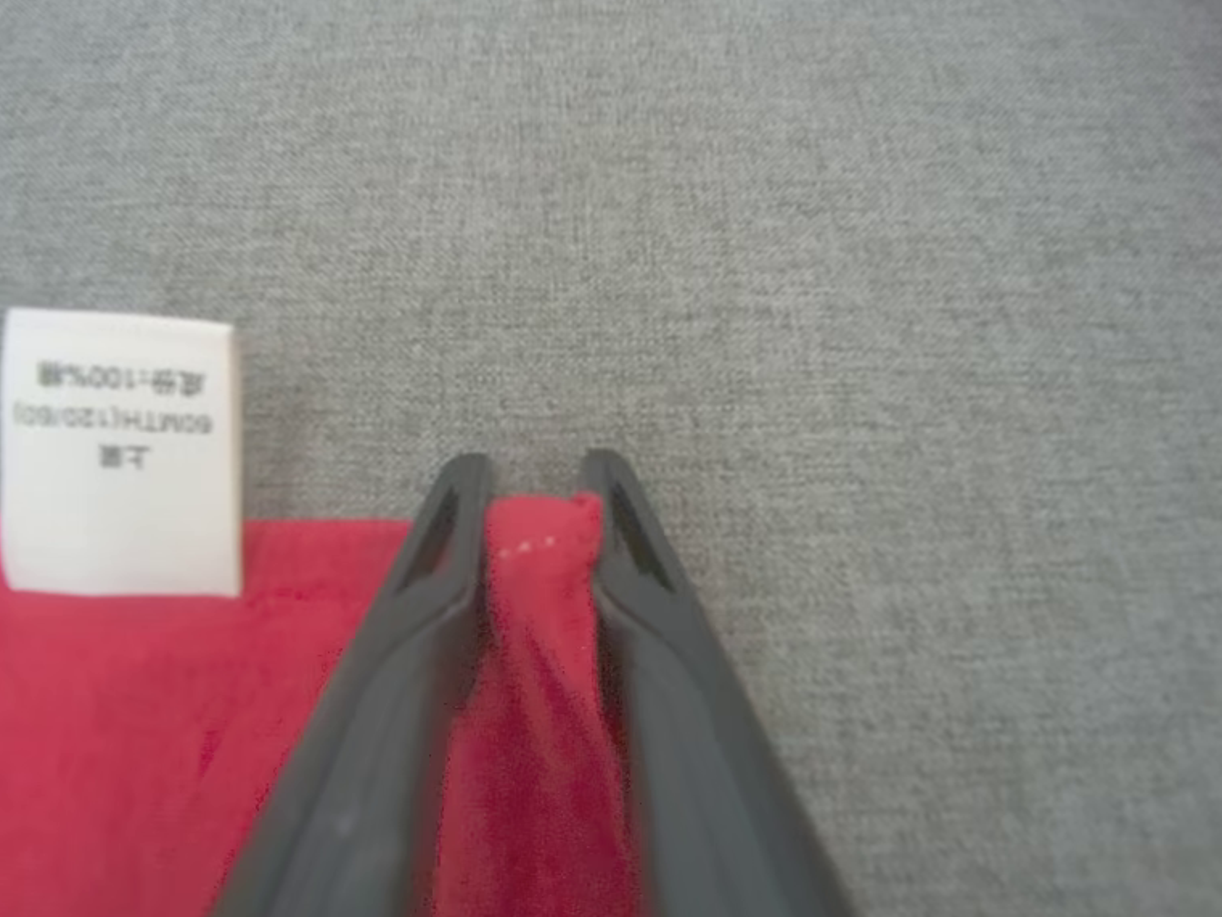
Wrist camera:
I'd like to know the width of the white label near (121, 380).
2.6cm
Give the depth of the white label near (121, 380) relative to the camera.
8.8cm
